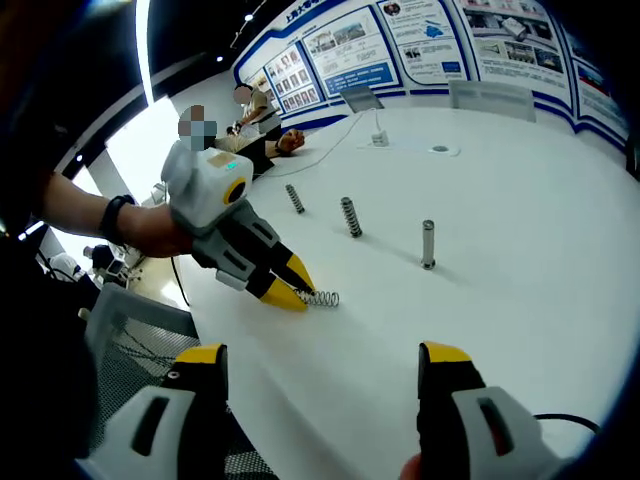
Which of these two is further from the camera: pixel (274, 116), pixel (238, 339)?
pixel (274, 116)
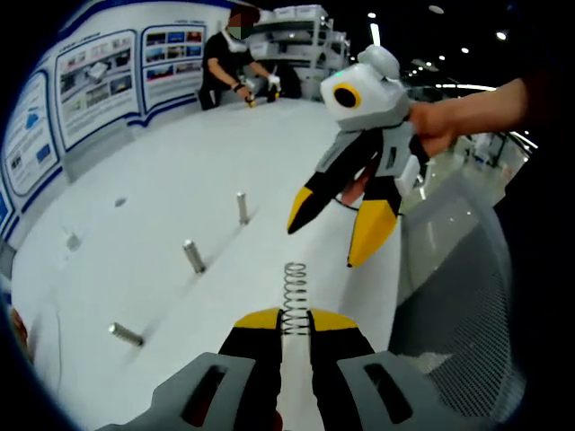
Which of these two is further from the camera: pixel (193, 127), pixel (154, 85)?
pixel (154, 85)
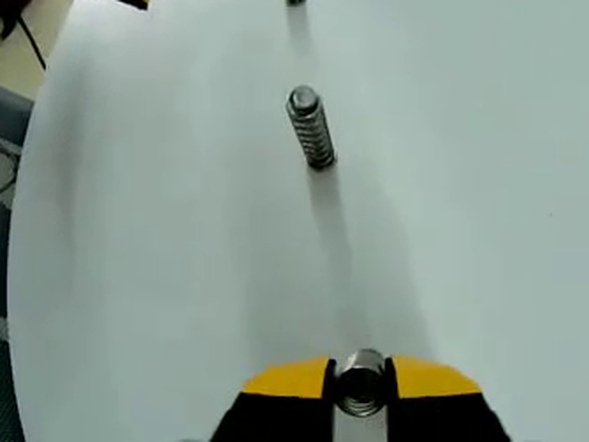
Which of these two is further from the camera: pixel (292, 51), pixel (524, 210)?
pixel (292, 51)
